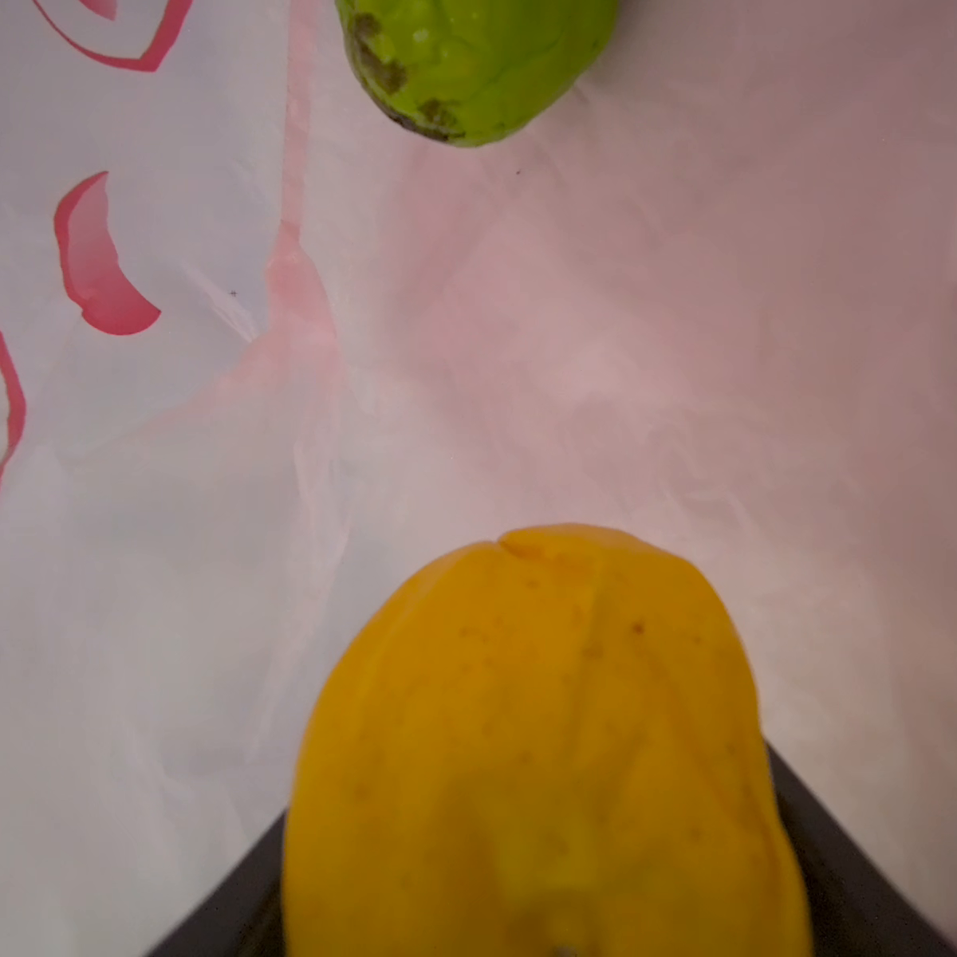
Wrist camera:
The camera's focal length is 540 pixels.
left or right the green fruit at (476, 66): left
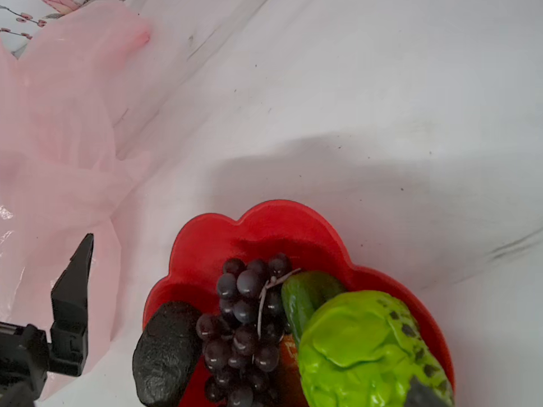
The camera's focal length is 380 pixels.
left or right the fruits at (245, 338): right
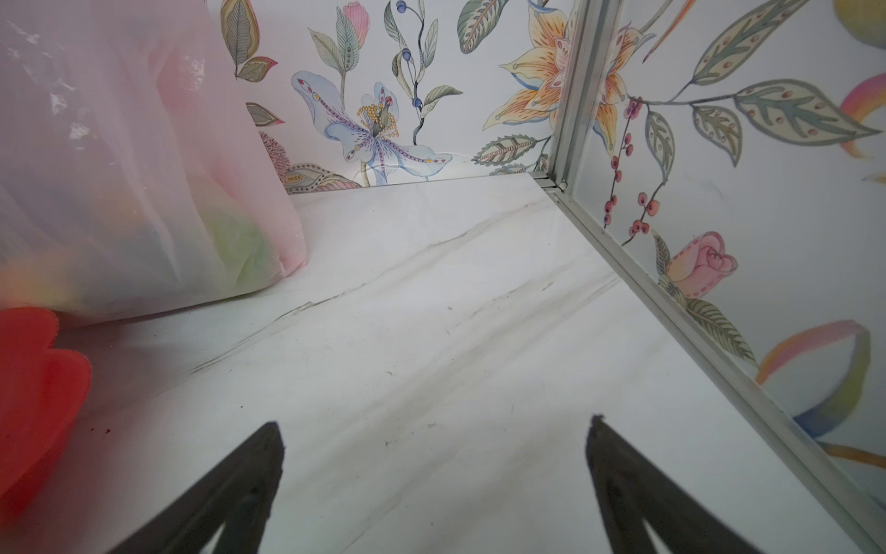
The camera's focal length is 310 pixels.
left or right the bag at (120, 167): left
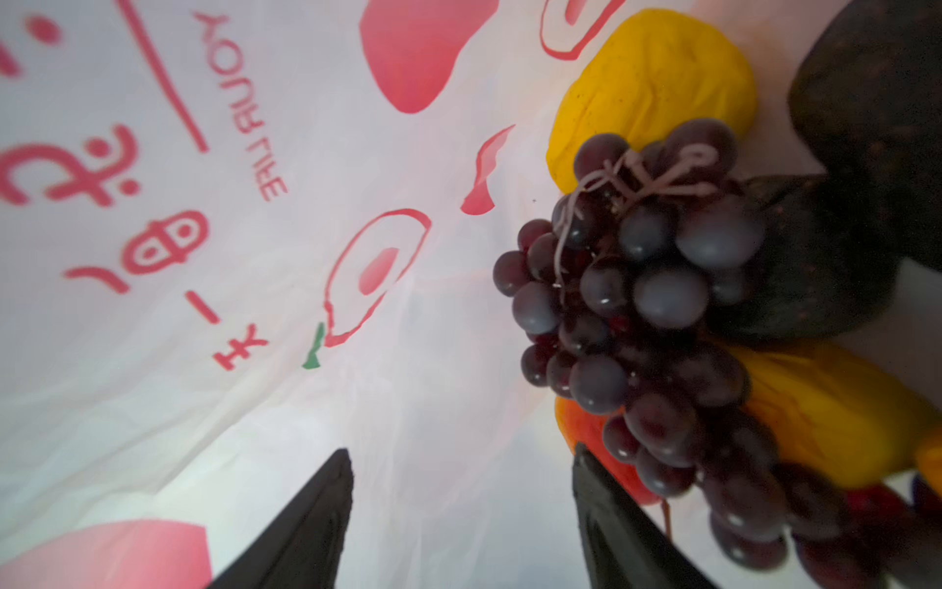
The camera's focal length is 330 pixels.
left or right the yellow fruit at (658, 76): right
